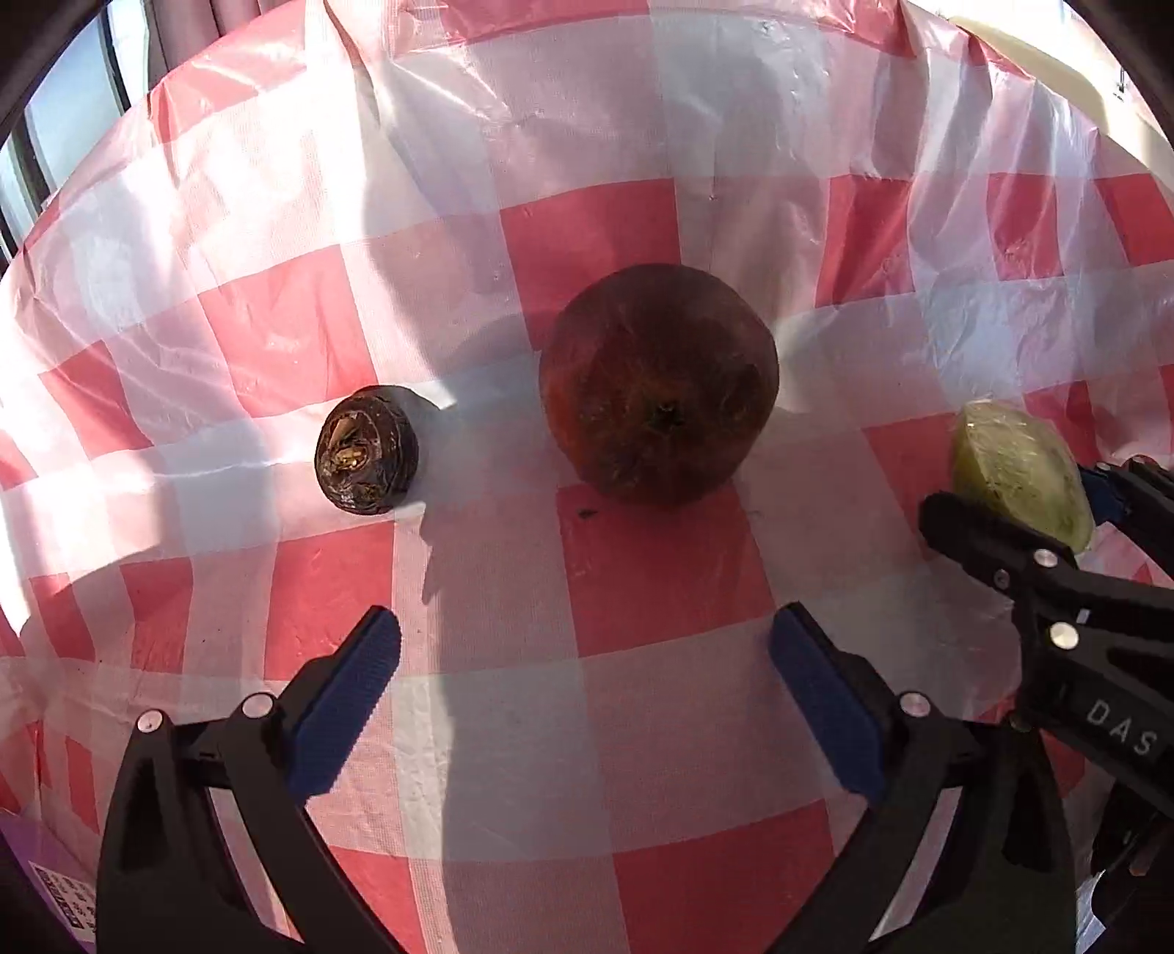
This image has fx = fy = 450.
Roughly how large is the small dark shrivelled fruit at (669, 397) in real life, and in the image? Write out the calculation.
Physical size ≈ 6.0 cm
Opposite edges: (586, 289), (730, 476)
Apparent size = √((730 − 586)² + (476 − 289)²) = 236 px
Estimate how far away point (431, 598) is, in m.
0.131
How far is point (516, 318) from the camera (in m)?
0.143
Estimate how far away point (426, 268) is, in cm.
12.2
